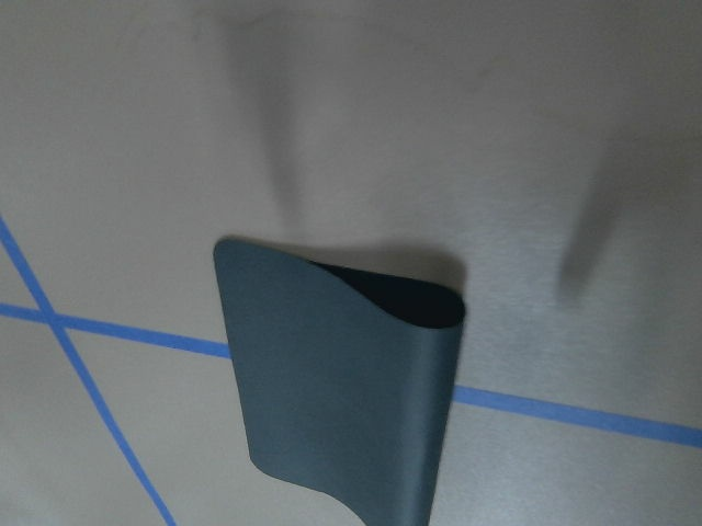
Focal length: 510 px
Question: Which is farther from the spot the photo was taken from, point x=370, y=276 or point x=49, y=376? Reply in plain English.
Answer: point x=49, y=376

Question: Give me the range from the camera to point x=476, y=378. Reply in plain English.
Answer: Roughly 20.5 centimetres from the viewpoint.

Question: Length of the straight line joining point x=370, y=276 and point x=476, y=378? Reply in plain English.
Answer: Somewhere around 6.3 centimetres.

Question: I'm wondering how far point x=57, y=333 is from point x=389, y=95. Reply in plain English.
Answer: Roughly 24.4 centimetres in a straight line.

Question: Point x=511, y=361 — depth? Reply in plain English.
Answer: About 19.4 centimetres.

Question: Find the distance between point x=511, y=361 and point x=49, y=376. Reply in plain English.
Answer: Roughly 28.8 centimetres.

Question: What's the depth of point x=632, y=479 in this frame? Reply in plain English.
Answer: 21.3 centimetres or so.

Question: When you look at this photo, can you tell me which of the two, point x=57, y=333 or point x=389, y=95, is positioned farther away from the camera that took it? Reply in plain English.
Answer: I'd go with point x=57, y=333.

